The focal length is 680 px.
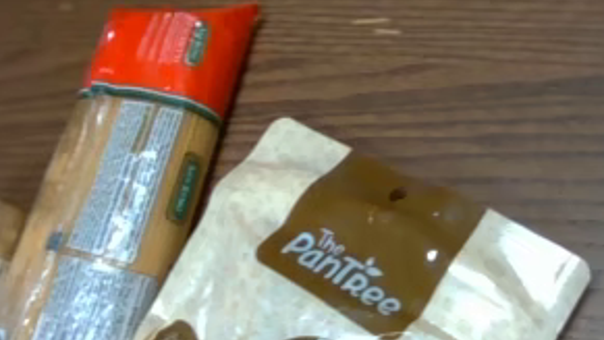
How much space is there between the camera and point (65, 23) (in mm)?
431

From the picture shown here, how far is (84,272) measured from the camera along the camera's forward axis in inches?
11.84

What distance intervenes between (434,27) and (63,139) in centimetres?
19.2

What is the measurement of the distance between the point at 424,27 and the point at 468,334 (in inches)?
6.15

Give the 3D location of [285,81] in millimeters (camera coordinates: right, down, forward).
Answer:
(-7, -44, 344)

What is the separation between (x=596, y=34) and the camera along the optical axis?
28.8 cm

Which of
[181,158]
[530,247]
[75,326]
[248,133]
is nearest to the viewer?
[530,247]

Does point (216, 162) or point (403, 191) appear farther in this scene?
point (216, 162)

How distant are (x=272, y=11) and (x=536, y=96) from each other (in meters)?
0.15

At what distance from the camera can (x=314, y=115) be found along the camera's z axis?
32.9 centimetres

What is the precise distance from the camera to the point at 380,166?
11.19 inches

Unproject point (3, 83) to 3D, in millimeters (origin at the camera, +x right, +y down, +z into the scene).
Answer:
(-183, -53, 430)

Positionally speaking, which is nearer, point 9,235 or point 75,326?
point 75,326

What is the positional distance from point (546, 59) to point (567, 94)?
0.02 metres

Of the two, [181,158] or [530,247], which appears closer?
[530,247]

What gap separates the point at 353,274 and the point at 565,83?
0.409 ft

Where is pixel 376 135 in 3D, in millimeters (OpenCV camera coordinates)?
(35, -16, 310)

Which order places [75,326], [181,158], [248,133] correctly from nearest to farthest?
[75,326]
[181,158]
[248,133]

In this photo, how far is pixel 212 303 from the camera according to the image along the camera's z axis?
0.28 metres

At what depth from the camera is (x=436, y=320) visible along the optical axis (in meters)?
0.24

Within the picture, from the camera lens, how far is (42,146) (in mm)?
394

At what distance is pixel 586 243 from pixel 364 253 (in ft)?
0.28

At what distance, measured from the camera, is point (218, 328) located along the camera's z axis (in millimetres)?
274
